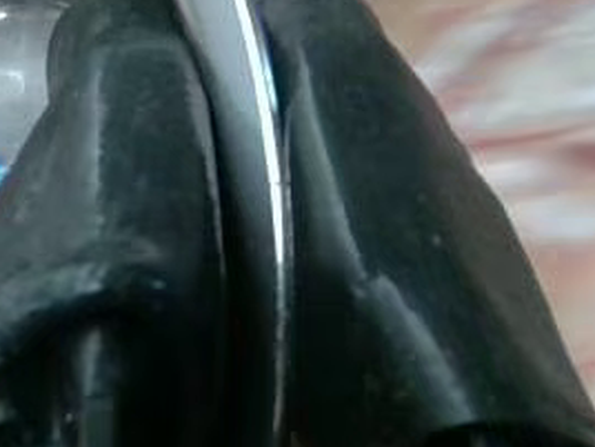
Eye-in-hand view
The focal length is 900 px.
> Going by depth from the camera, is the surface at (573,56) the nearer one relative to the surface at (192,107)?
no
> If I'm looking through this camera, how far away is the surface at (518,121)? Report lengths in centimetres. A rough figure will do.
37
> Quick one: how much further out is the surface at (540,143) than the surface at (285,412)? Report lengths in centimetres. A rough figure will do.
29
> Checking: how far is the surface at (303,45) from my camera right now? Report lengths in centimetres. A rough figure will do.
7
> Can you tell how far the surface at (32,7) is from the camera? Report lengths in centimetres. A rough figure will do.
12
